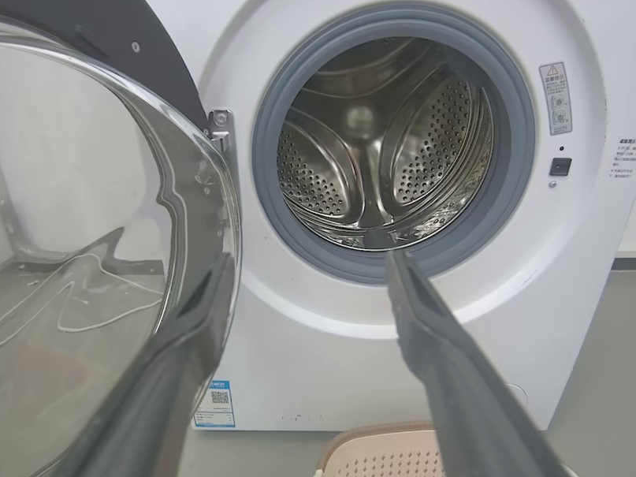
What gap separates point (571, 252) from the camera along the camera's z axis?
0.497 metres

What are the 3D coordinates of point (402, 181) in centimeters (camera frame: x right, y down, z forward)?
(18.7, -12.6, 86.4)

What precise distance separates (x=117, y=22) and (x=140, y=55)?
2.8 centimetres

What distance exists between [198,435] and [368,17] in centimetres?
69.8

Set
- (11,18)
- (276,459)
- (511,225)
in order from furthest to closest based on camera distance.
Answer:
(276,459)
(511,225)
(11,18)

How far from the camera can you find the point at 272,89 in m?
0.439

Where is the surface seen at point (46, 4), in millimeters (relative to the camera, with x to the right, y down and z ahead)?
(-170, -146, 234)

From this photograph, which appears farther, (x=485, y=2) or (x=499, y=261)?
(x=499, y=261)

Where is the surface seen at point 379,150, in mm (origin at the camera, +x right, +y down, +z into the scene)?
(133, -190, 844)

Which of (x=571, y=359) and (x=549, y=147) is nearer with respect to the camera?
(x=549, y=147)

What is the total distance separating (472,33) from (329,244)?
1.016ft

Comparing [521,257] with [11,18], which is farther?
[521,257]

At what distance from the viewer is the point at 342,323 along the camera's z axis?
1.864 feet

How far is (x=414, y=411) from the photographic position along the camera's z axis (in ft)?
2.050

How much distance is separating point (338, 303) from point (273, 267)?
107mm

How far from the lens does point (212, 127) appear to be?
449 mm

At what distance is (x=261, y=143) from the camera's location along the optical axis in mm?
463

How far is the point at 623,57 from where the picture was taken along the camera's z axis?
1.304ft

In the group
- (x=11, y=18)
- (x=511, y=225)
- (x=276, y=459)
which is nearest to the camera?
(x=11, y=18)

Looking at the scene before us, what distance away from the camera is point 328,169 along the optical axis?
848mm

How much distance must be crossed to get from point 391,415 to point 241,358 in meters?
0.264

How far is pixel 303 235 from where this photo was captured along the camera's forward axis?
1.712ft

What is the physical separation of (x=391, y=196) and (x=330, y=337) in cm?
42.8
